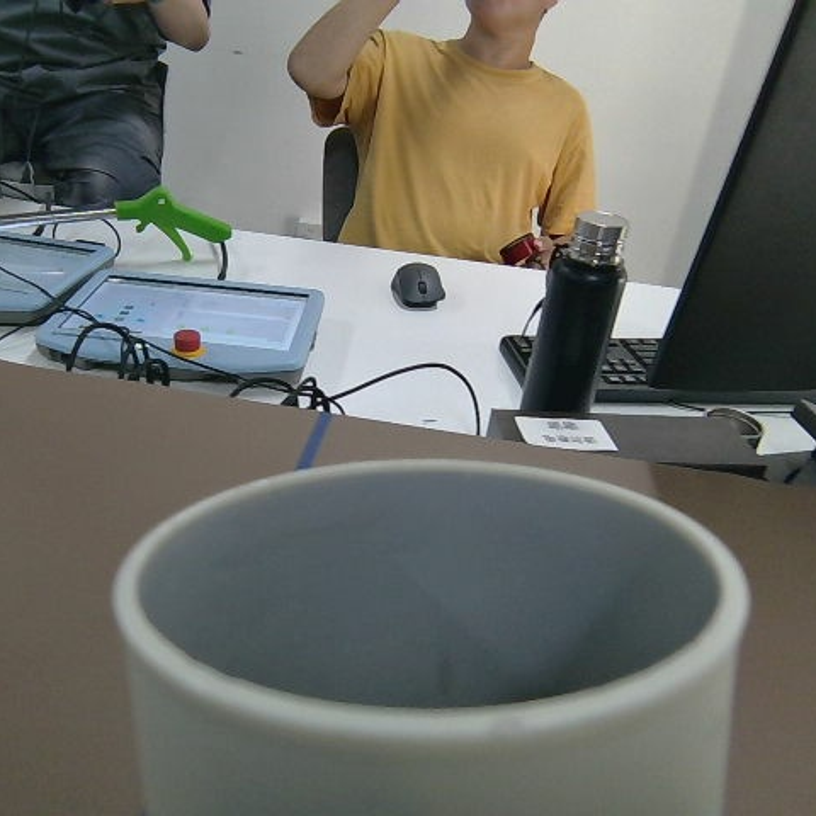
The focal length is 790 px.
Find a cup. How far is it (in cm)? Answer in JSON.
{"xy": [391, 638], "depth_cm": 14.7}
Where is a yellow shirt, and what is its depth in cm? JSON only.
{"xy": [471, 145], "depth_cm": 147.0}
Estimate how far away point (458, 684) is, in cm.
14.9
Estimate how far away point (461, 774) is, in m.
0.08
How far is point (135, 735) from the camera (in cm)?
36.7
